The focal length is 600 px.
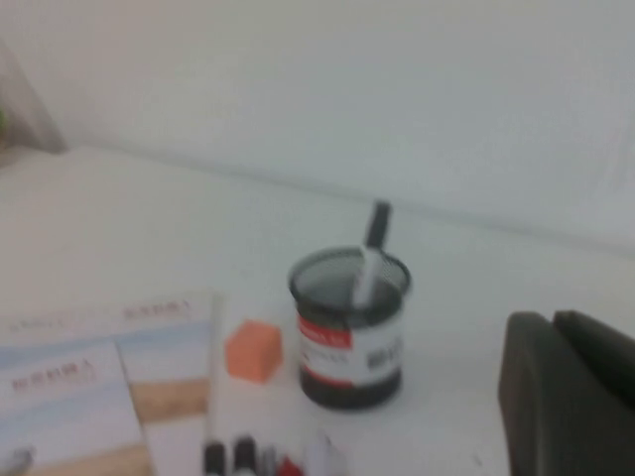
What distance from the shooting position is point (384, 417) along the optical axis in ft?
1.520

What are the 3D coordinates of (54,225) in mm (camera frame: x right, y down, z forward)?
(-354, -26, 837)

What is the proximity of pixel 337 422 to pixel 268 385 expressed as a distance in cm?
7.4

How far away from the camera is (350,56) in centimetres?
72.7

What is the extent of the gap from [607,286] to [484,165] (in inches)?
7.57

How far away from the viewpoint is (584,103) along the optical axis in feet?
2.017

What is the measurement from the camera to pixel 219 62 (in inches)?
33.37

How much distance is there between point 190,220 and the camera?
2.705 feet

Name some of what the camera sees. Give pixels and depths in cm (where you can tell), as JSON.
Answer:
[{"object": "pen", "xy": [372, 253]}, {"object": "holder", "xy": [347, 347], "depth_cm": 43.2}]

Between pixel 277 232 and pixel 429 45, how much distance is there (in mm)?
290

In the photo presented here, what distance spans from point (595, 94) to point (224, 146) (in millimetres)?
532

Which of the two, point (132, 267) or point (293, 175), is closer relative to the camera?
point (132, 267)

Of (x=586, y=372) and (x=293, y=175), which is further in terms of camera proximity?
(x=293, y=175)

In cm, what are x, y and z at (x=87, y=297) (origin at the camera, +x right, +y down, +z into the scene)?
(-24.1, 5.7, 65.5)

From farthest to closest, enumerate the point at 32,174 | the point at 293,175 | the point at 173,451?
the point at 32,174 → the point at 293,175 → the point at 173,451

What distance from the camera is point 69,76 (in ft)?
3.414

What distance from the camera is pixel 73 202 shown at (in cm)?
91.3

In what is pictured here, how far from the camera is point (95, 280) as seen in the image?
2.262 ft
